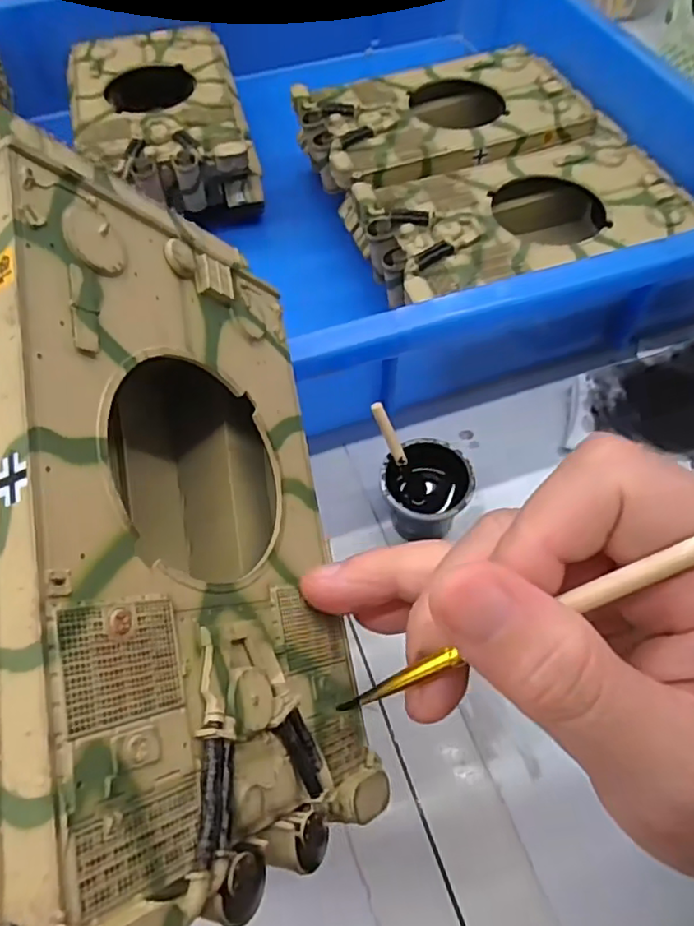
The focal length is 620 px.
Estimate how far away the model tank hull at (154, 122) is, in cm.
37.9
